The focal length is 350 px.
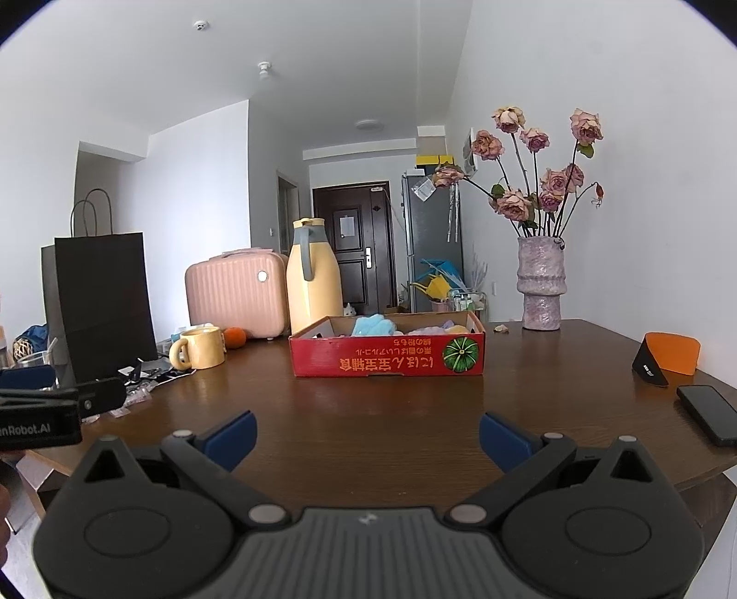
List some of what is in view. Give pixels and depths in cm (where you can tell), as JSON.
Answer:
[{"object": "shallow red cardboard box", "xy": [387, 357], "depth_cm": 56.6}, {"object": "orange-black holder", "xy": [668, 362]}, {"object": "flower vase", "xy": [541, 288], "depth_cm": 77.9}, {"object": "phone", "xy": [710, 413]}]

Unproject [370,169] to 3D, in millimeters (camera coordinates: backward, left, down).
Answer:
(-4808, -9, -2440)

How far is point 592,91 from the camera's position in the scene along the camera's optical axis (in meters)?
0.606

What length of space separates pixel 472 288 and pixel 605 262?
2178mm

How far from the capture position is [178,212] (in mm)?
2981

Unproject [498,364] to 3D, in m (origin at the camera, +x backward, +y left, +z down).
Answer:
(-0.586, -0.231, 0.061)

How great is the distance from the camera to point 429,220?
3.271m

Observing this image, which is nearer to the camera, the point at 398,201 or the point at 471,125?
the point at 471,125

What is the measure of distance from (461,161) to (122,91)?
10.403 ft

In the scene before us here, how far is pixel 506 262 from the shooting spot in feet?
5.978

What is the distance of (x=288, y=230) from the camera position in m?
4.236

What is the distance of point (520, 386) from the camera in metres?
0.475

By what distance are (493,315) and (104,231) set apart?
4.282 metres

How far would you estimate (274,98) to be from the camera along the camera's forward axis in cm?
277.0

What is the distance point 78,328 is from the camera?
0.511 m

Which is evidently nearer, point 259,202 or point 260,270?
point 260,270

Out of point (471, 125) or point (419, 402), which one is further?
point (471, 125)

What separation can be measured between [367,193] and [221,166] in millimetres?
2527
